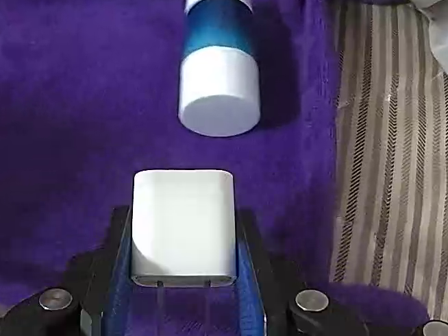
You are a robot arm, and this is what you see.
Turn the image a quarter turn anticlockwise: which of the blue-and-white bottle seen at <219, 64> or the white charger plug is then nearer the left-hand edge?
the blue-and-white bottle

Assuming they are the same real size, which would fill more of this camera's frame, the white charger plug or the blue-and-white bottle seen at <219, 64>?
the white charger plug

